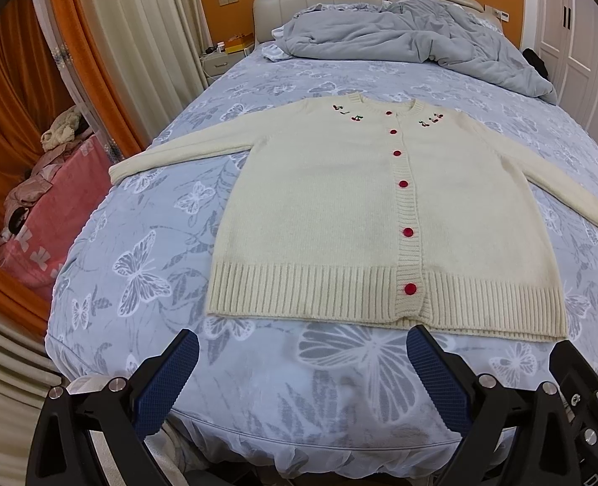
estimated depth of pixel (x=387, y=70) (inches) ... 29
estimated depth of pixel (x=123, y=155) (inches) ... 43
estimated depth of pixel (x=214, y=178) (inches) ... 16
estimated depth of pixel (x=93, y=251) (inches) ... 14
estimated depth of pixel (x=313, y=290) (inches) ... 11
